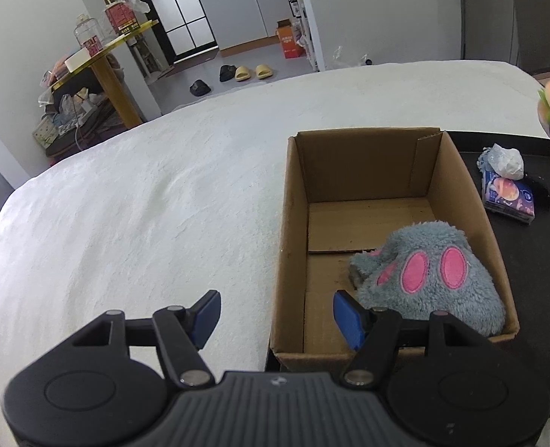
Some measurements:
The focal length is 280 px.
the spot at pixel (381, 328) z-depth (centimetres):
8.3
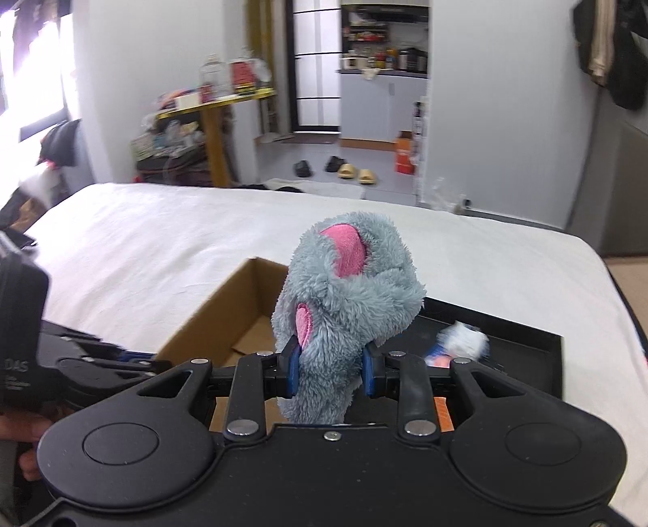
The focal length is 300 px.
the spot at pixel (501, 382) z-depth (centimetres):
7.3
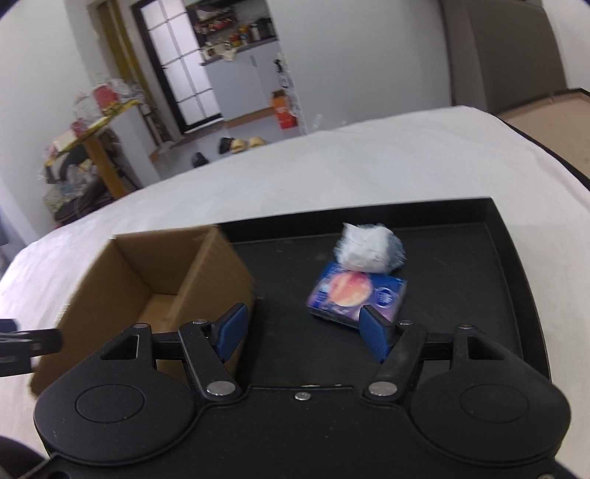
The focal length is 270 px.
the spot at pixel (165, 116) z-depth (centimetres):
269.8
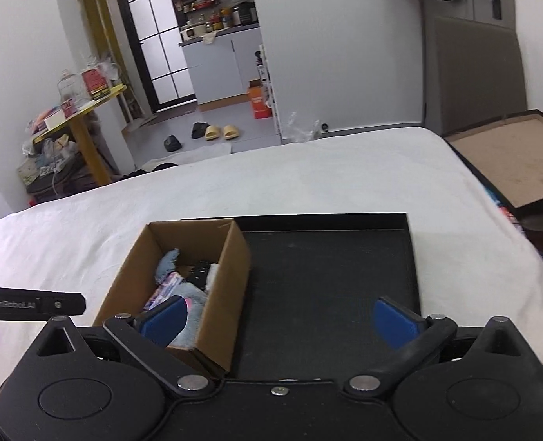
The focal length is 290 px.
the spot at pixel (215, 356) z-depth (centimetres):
28.5
